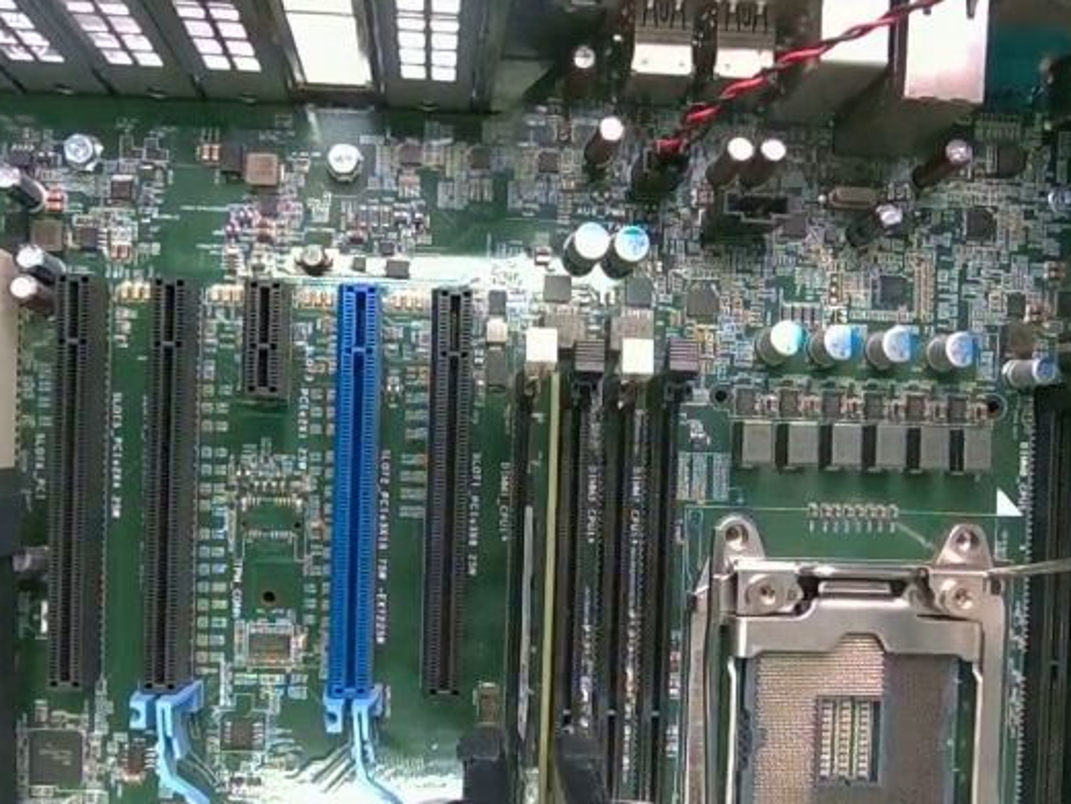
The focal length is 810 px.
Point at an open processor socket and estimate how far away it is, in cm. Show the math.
Pixel: (843, 724)
Endpoints: (692, 701), (1002, 712)
Size in the image = sqrt((1002 - 692)^2 + (712 - 701)^2) = 310 px
Actual size ≈ 7.5 cm
Depth = focal length * actual size / size in the image = 810 * 7.5 / 310 = 19.6 cm
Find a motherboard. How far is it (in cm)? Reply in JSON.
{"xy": [290, 517], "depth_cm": 18.4}
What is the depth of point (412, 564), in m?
0.186
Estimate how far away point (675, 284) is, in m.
0.188
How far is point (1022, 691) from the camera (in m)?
0.193
